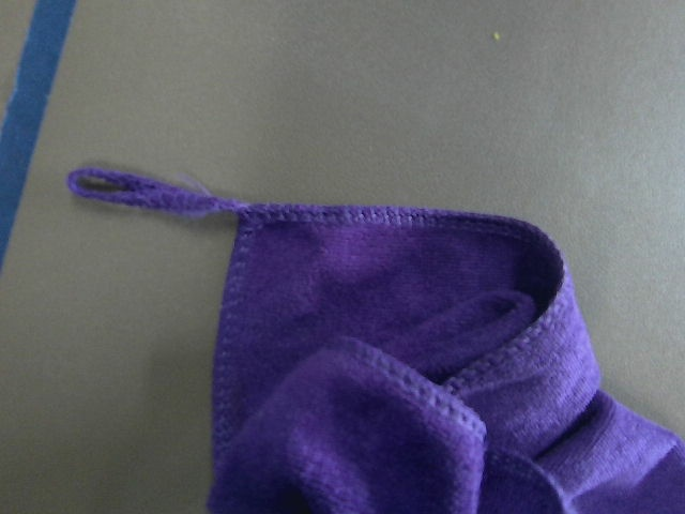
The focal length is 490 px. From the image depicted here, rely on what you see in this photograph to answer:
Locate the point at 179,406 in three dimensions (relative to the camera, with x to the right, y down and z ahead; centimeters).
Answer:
(-5.2, 4.7, 15.5)

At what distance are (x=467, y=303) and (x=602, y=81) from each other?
91mm

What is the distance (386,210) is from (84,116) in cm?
9.5

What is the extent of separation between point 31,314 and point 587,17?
201 millimetres

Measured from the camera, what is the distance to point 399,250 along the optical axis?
0.16 m

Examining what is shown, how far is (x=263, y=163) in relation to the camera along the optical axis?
154 mm

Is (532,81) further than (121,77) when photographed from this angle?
Yes

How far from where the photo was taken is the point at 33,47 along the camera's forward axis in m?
0.14

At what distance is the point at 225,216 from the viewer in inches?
6.01

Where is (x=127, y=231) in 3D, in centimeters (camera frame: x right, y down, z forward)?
(-6.5, -0.7, 14.9)

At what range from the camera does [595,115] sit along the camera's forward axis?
0.17 metres

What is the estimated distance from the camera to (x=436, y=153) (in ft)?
0.53

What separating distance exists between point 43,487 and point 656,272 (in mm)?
217

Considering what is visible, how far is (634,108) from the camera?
0.565ft

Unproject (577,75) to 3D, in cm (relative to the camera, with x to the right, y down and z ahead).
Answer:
(7.9, -6.1, 16.8)

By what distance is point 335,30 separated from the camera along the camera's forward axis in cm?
15.4

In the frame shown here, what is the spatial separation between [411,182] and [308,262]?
0.140 ft

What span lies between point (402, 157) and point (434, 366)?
0.219 feet

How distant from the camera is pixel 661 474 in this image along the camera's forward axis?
0.539 feet
